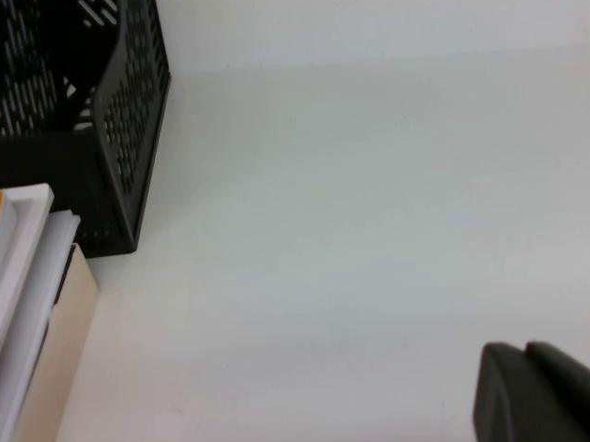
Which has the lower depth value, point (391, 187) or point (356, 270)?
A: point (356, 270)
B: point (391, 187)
A
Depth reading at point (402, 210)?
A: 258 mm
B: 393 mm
B
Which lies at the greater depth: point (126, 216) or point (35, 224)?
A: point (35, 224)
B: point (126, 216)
B
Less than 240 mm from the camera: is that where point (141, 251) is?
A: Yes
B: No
B
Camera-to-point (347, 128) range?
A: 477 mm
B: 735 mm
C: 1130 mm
A
